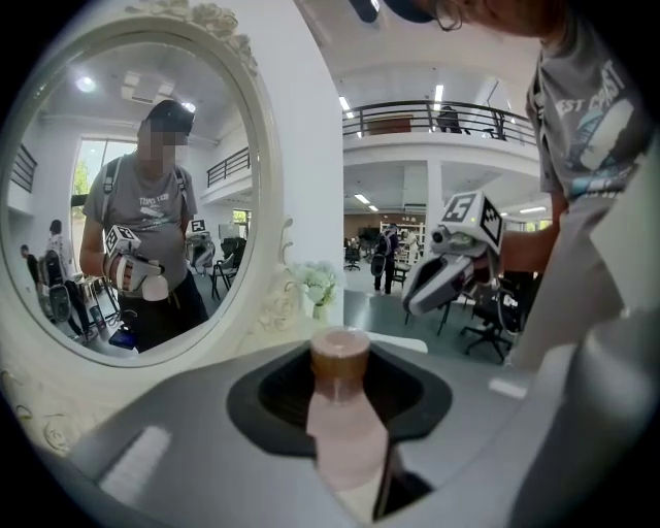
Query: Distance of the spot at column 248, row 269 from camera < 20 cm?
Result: nope
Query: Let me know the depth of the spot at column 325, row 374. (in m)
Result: 0.090 m
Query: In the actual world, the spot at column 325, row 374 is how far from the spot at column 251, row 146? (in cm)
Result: 44.1 cm
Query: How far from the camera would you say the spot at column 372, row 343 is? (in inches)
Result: 3.7 in
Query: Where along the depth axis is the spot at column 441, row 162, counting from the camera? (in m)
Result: 2.011 m
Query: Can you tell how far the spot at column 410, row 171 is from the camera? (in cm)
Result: 264.2 cm
